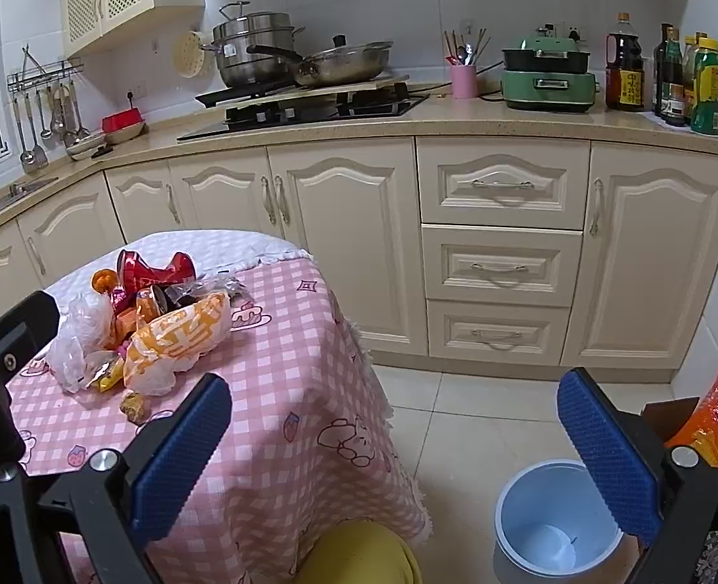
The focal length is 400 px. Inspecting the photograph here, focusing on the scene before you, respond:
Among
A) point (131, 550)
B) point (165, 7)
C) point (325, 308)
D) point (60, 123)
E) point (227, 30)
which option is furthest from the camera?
point (60, 123)

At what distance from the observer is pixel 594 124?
711 millimetres

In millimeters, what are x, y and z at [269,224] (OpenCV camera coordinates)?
(-264, -194, 1149)

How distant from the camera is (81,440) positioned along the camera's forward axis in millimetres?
286

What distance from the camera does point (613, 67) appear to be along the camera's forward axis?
821 mm

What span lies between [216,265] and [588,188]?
77.9cm

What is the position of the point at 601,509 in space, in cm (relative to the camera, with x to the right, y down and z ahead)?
(46.2, 44.4, 60.8)

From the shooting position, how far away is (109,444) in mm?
283

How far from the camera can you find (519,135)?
30.79 inches

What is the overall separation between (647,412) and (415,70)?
4.263ft

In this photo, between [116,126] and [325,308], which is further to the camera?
[116,126]

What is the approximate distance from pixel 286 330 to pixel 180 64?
1.725 m

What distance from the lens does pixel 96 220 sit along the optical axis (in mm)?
1306

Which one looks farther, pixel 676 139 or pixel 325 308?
pixel 676 139

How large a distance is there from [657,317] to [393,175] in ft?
2.686

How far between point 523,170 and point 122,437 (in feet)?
2.872

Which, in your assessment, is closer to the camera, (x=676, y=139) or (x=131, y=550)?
(x=131, y=550)

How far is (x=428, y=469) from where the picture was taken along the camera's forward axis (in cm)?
98.3

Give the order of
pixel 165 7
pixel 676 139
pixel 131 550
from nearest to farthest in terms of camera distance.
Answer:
pixel 131 550 → pixel 676 139 → pixel 165 7

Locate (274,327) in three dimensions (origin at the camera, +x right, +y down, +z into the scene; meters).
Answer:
(-0.085, 0.036, 0.402)

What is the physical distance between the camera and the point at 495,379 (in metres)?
1.207

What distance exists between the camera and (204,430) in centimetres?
9.8

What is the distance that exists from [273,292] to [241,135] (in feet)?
2.443
